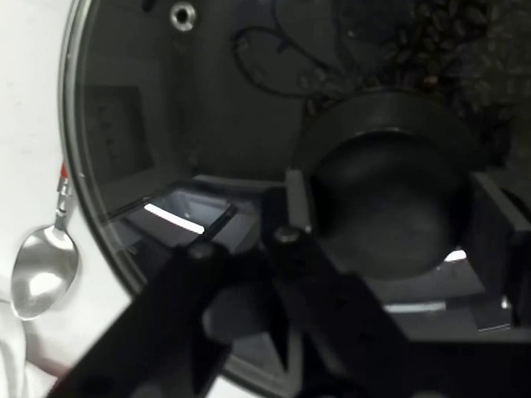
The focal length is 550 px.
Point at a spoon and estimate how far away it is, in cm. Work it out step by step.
Position in the image: (47, 258)
Opposite edges: (28, 235), (78, 260)
Span in the image = √((78 - 28)² + (260 - 235)²) = 56 px
Real span ≈ 3.7 cm
Depth = focal length · real span / span in the image = 550 · 3.7 / 56 = 36.3 cm
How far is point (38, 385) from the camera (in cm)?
39.2
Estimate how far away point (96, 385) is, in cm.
8.4
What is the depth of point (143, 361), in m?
0.09
